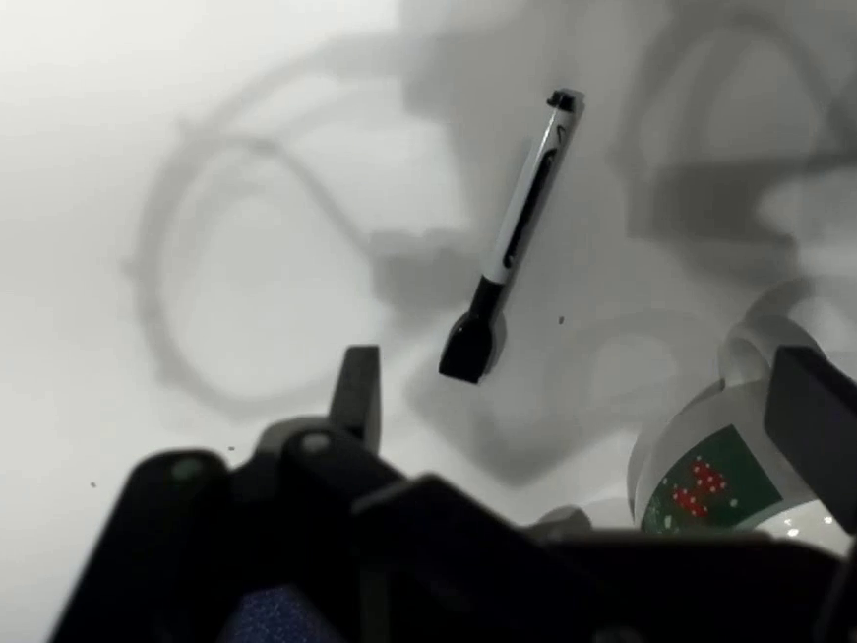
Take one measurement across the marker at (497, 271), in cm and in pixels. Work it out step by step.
Actual span ≈ 12.1 cm
Opposite edges: (459, 378), (564, 88)
Apparent span = √((564 - 459)² + (378 - 88)²) = 308 px
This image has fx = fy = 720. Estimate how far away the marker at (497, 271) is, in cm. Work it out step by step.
Distance from the camera = focal length × actual span / apparent span = 720 × 12.1 / 308 = 28.3 cm
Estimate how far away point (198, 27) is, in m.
0.257
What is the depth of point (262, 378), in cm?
31.4
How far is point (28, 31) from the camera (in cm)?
25.9
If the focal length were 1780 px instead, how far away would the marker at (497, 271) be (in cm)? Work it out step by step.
Distance from the camera = focal length × actual span / apparent span = 1780 × 12.1 / 308 = 69.9 cm
